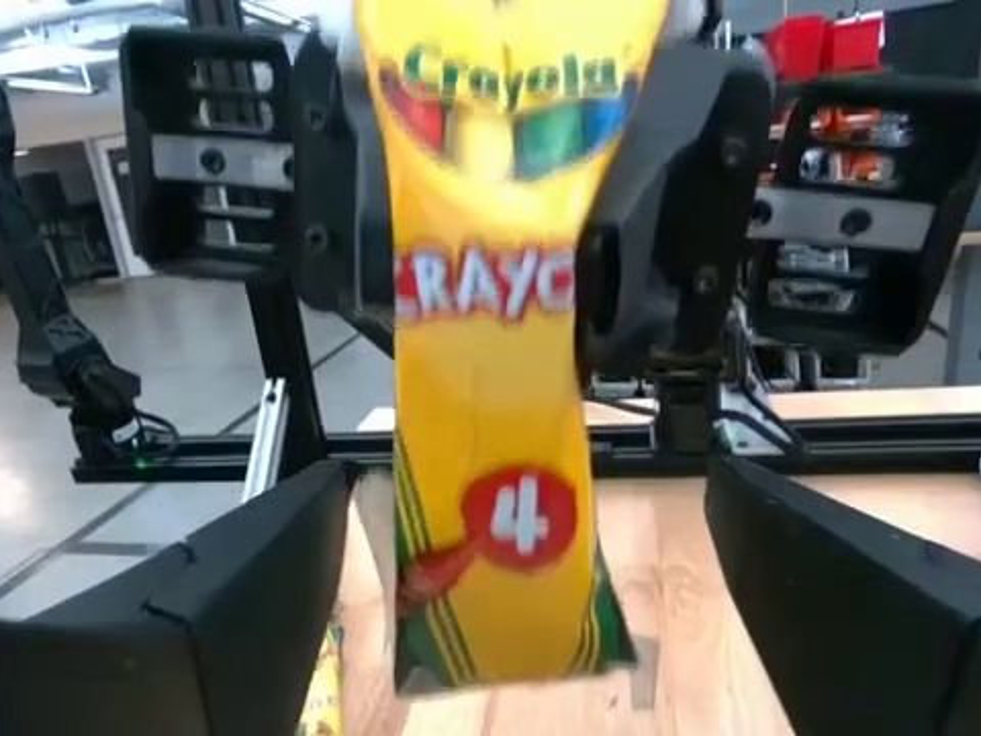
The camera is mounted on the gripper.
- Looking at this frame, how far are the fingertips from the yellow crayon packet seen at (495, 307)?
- Around 38 mm to the yellow crayon packet seen at (495, 307).
